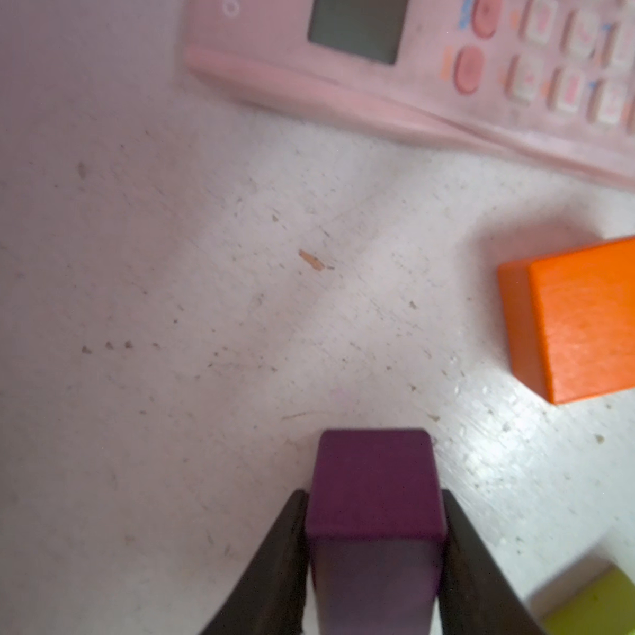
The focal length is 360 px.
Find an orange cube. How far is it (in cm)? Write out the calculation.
Location: (588, 302)
Endpoints: (577, 249), (607, 392)
Size in the image = sqrt((607 - 577)^2 + (392 - 249)^2) = 146 px
Real size ≈ 2.9 cm
Distance = focal length * real size / size in the image = 360 * 2.9 / 146 = 7.2 cm
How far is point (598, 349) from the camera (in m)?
0.073
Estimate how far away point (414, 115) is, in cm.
7.3
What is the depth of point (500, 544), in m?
0.096
